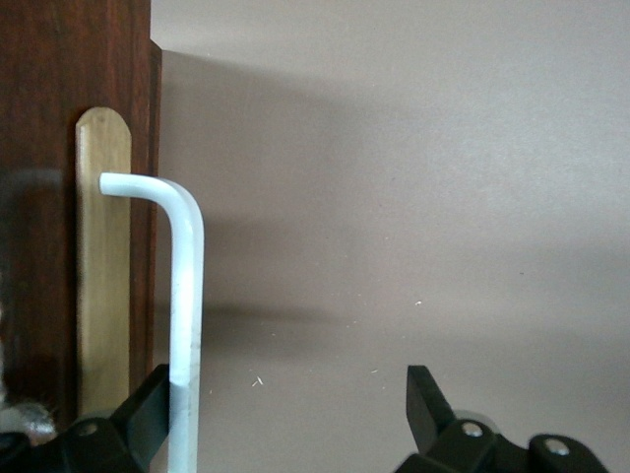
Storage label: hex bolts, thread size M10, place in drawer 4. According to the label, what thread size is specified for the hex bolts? M10
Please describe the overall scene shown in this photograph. A white curved bar is attached to a pale wooden strip mounted on a dark reddish-brown panel at the left. A plain greyish surface with a few small specks fills most of the view. Two black gripper fingers are visible along the bottom edge.
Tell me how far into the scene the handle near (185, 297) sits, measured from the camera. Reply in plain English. 12.7 cm from the camera.
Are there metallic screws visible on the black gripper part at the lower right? Yes, there are.
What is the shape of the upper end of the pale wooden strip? The upper end of the strip is rounded.
